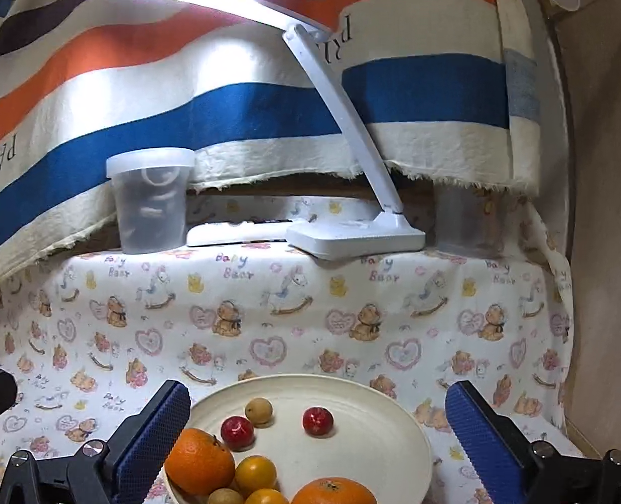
Q: How far away from the viewer does the cream plate at pixel [412, 437] sit?
(1) 19.5 cm (2) 9.9 cm
A: (1) 19.5 cm
Q: Which is nearer to the camera, would you say: the spot at [74, 273] or the spot at [488, 471]?
(1) the spot at [488, 471] (2) the spot at [74, 273]
A: (1) the spot at [488, 471]
Q: Which is the far one, the spot at [450, 284] or the spot at [191, 196]?
(1) the spot at [450, 284] (2) the spot at [191, 196]
A: (2) the spot at [191, 196]
Q: what is distance between the spot at [120, 218] and the spot at [257, 100]
(1) 11.8 cm (2) 19.0 cm
A: (2) 19.0 cm
Q: Are the camera and the spot at [257, 100] separated by more than 13 cm?
(1) No (2) Yes
A: (2) Yes
